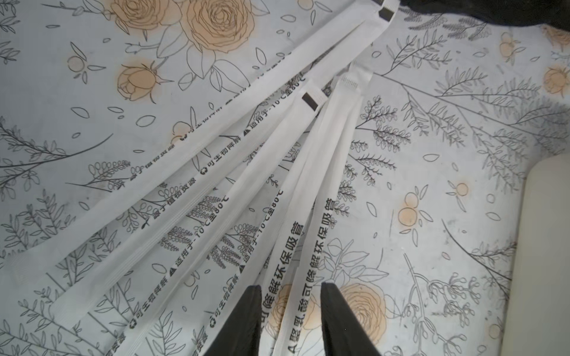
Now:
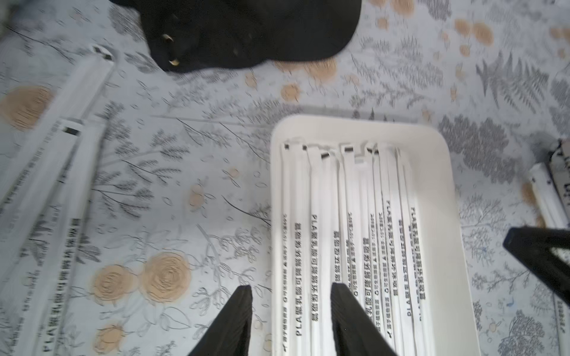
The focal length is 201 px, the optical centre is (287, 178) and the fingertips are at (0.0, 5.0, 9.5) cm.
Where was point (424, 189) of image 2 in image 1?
out of view
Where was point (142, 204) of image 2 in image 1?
[340, 205]
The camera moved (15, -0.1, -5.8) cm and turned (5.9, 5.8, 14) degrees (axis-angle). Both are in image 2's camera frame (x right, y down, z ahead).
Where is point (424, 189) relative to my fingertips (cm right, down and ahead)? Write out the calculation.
In image 1: out of view, so can't triangulate
Estimated depth: about 22.6 cm
Right of the camera = (x - centre x) * depth / focal length = (424 - 287) * 22.6 / 201 = 15.4 cm
Down from the camera = (y - centre y) * depth / focal length = (189 - 178) * 22.6 / 201 = 1.2 cm
From the fingertips = (right, down, depth) - fingertips = (15.4, 1.2, 22.6) - (0.0, 5.0, 9.5) = (15.4, -3.8, 13.1) cm
Is that point where the fingertips would close? no
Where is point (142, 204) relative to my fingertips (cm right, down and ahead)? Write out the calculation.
In image 1: (340, 205)
Lens distortion: small
With the camera's turn undone = (340, 205) rotated by (-5.9, -5.8, -14) degrees = (327, 214)
Shift in x = 327 - 142 = 185 px
Pixels from centre = 327 - 287 = 40 px
Depth = (focal length * move right - pixels from centre * move ahead) / shift = (201 * 15 - 40 * (-5.8)) / 185 = (3015 - (-232)) / 185 = 3247 / 185 = 17.6 cm
Right of the camera: about -12.8 cm
Down from the camera: about 2.1 cm
From the fingertips = (right, down, depth) - fingertips = (-12.8, 2.1, 17.6) - (0.0, 5.0, 9.5) = (-12.8, -2.9, 8.1) cm
Is that point where the fingertips would close? no
